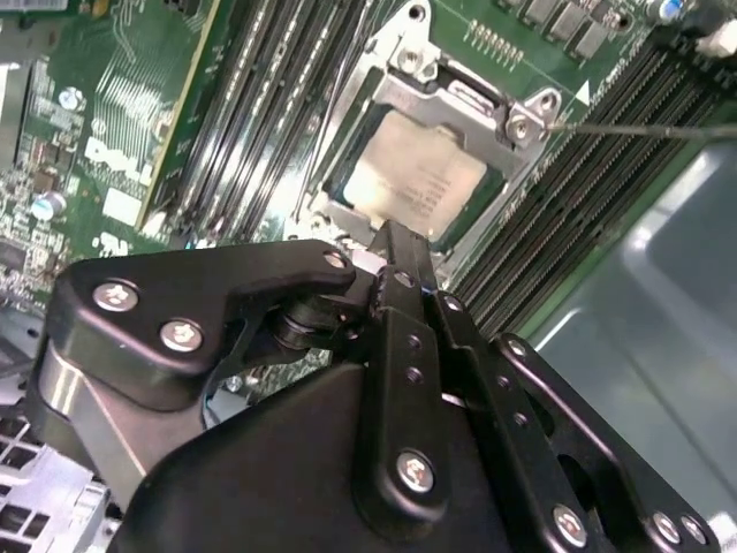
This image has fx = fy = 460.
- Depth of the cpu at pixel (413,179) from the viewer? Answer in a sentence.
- The z-distance from the camera to the cpu at pixel (413,179) is 17.1 cm.
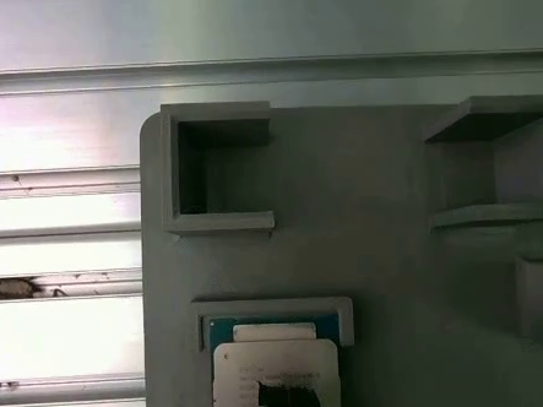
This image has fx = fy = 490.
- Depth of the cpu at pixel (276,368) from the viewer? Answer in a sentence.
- The z-distance from the camera to the cpu at pixel (276,368) is 16.3 cm.
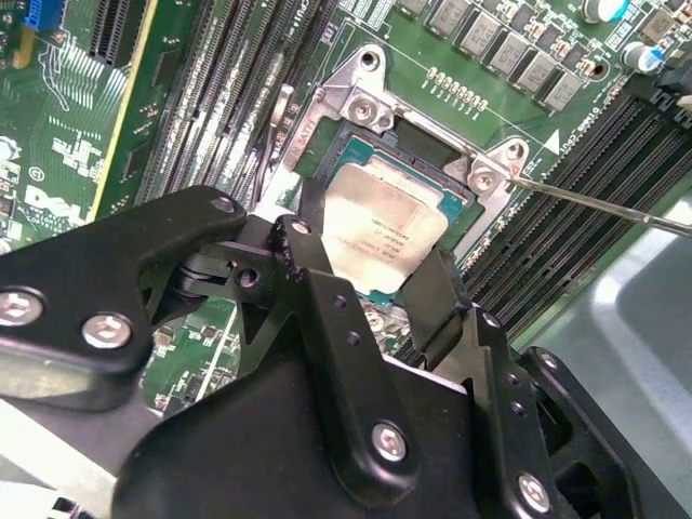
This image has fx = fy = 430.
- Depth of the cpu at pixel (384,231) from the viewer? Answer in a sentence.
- The z-distance from the camera to the cpu at pixel (384,231) is 15.0 cm.
